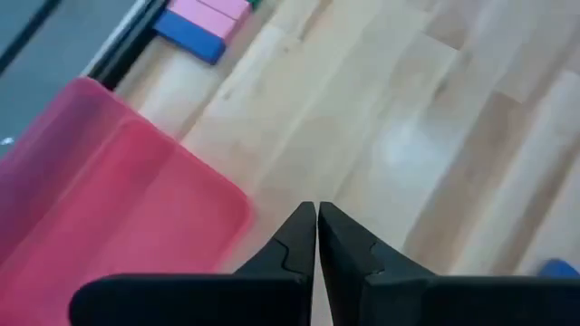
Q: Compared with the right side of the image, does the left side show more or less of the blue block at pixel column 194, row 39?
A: more
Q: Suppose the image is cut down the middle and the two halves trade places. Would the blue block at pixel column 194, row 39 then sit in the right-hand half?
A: yes
